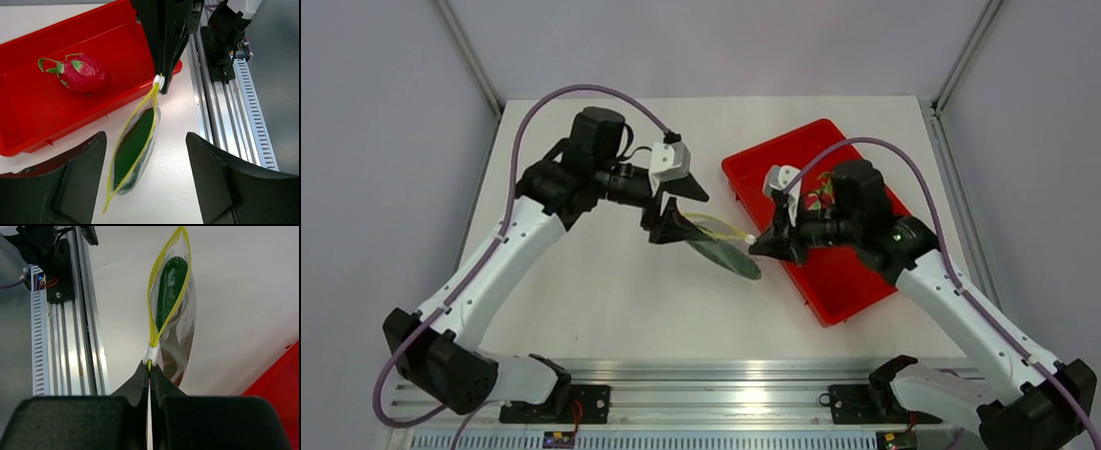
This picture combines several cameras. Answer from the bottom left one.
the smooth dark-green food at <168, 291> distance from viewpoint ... 14 cm
